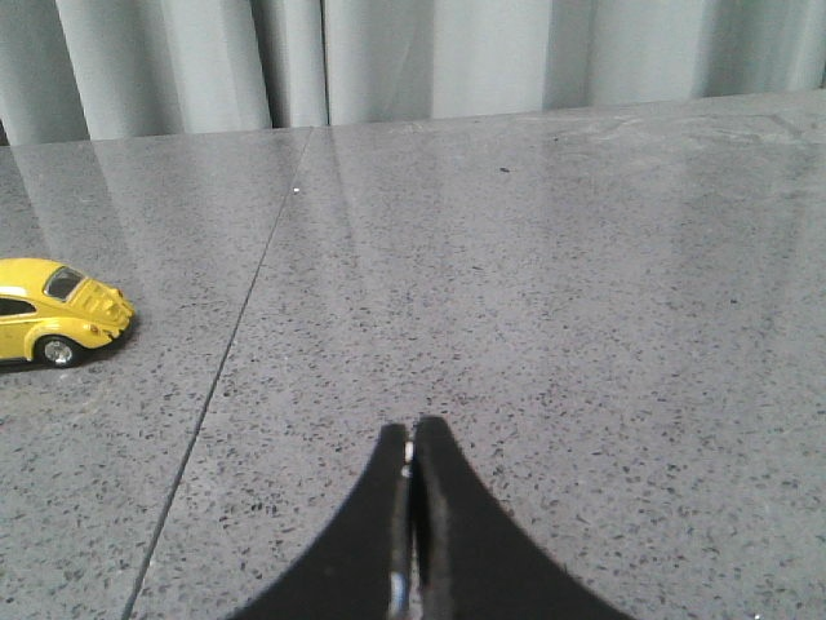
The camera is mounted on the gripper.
1. from the fingertips, is the yellow beetle under 0.1 meters away
no
